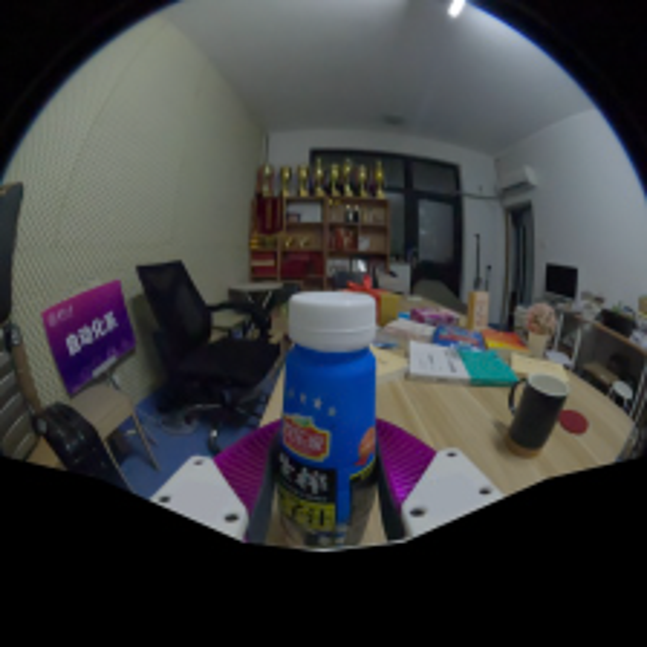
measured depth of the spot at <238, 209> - 2.65 metres.
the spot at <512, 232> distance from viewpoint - 3.10 metres.
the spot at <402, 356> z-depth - 0.62 metres.
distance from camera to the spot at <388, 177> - 3.20 metres.
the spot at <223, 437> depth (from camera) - 1.26 metres.
